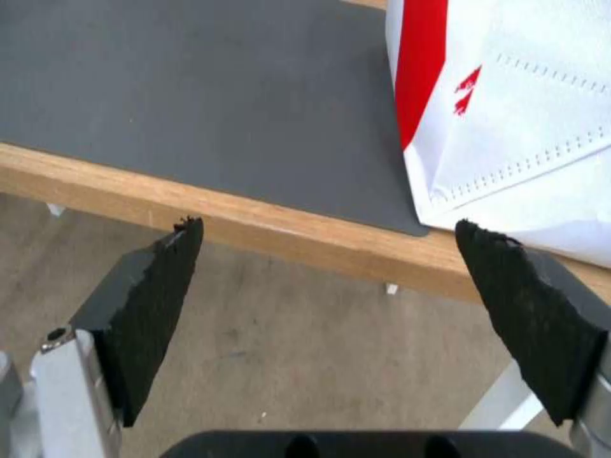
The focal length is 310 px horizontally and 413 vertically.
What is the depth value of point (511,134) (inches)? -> It's 7.7 in away.
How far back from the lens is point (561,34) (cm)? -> Looks like 16.4 cm.
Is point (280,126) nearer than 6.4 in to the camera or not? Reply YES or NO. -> NO
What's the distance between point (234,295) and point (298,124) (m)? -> About 0.893 m apart.
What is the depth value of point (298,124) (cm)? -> Roughly 30.2 cm.
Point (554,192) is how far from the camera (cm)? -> 20.9 cm or so.
